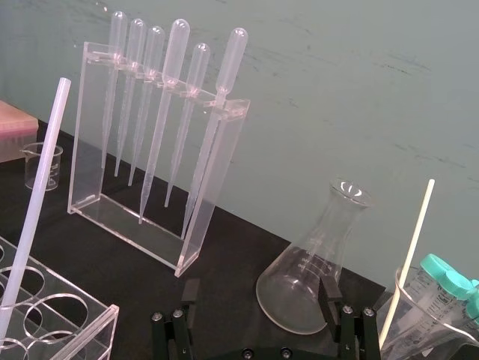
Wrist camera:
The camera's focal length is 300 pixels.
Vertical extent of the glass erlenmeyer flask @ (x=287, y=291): 15 centimetres.
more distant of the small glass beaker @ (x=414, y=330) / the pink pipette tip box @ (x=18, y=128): The pink pipette tip box.
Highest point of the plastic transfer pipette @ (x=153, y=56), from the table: 22 centimetres.
